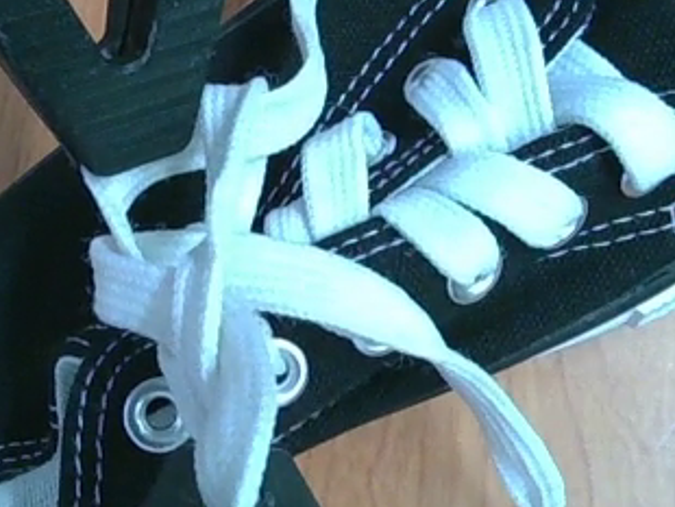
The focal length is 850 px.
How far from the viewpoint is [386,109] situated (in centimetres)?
14.8

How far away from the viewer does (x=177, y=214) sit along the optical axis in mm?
119

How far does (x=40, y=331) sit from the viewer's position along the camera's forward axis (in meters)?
0.14

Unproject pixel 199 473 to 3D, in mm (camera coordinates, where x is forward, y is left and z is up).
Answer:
(82, 13, -21)

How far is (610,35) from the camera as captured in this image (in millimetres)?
142

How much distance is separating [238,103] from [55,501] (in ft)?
0.22

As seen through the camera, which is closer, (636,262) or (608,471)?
(636,262)

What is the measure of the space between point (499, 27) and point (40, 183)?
0.09m

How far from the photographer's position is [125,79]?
103 millimetres

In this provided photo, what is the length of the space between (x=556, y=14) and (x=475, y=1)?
14 millimetres

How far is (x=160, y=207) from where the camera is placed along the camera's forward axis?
118mm

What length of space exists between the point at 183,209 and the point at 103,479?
1.53 inches

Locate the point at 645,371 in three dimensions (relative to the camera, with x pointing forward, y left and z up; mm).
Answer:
(176, -59, -22)

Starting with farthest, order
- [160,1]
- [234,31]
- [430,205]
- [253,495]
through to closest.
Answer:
1. [234,31]
2. [430,205]
3. [160,1]
4. [253,495]

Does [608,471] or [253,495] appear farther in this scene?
[608,471]

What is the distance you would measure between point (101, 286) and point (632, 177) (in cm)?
8.0

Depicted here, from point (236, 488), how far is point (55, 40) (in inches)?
2.12

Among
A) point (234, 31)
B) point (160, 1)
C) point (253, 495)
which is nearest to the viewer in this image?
point (253, 495)

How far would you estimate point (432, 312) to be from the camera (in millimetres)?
133

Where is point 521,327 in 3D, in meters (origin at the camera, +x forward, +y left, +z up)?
(0.144, -0.029, -0.012)

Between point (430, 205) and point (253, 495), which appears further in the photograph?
point (430, 205)

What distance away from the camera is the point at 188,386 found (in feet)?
0.32

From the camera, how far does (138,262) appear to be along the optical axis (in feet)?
0.35
